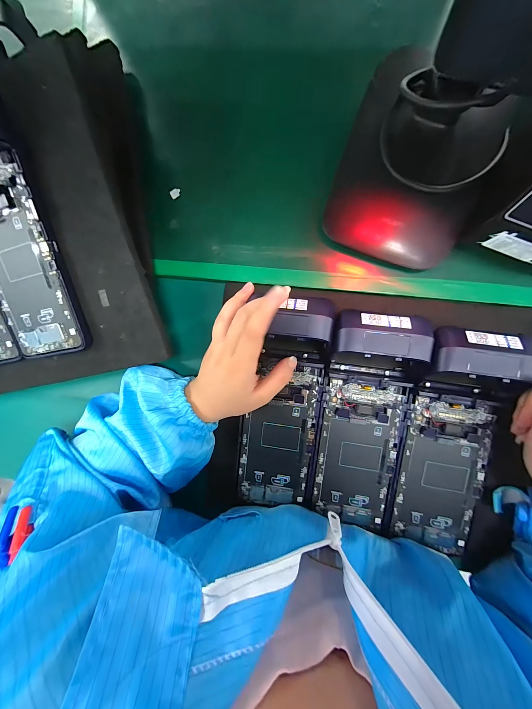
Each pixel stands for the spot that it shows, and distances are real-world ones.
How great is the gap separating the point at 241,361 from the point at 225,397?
4.0 centimetres

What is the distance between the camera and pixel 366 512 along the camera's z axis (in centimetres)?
26.5

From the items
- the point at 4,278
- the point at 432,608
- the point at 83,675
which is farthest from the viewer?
the point at 4,278

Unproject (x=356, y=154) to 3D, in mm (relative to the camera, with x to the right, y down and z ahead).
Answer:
(81, -180, 232)

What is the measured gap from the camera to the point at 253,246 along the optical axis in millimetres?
267

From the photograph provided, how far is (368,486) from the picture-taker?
26.4 cm

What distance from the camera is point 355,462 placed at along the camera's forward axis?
10.36 inches

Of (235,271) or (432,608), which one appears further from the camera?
(235,271)

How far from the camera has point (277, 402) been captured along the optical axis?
0.860 feet

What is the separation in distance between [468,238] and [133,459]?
1.201 ft

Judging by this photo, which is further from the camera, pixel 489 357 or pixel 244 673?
pixel 489 357

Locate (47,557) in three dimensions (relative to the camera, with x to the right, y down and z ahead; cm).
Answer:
(-13.7, 12.8, 16.3)

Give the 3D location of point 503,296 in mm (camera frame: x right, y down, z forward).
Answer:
(223, -55, 244)

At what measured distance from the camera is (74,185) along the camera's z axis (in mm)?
209

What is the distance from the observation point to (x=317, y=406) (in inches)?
10.34

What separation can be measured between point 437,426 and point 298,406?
13.1cm

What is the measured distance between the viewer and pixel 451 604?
0.591 feet

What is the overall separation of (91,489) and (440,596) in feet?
0.94

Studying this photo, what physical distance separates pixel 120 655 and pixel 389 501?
238mm

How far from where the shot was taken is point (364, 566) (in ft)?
0.68

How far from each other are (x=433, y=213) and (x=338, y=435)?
0.22m

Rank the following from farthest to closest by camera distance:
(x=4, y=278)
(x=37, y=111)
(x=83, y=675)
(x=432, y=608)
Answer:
1. (x=4, y=278)
2. (x=37, y=111)
3. (x=432, y=608)
4. (x=83, y=675)

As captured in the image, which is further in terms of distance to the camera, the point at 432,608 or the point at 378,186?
the point at 378,186
